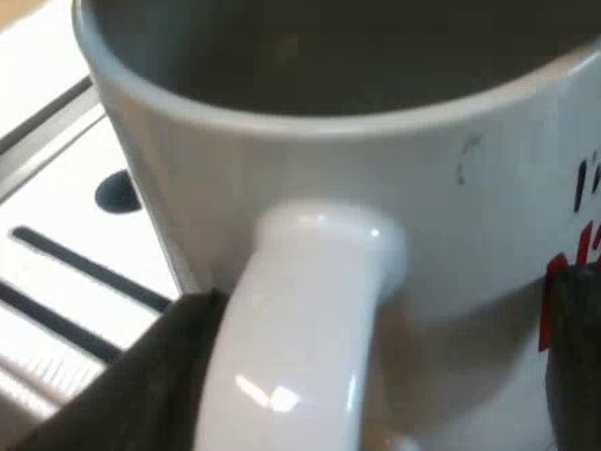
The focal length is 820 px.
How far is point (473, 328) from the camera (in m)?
0.12
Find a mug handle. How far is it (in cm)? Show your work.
Position in the image: (286, 373)
Edge pixels: (222, 323), (366, 359)
Size in pixels = √((366 - 222)² + (359 - 323)²) = 148 px
Real size ≈ 1.7 cm
Distance from the camera = focal length · real size / size in pixels = 820 · 1.7 / 148 = 9.4 cm
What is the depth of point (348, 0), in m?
0.18
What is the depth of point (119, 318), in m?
0.19
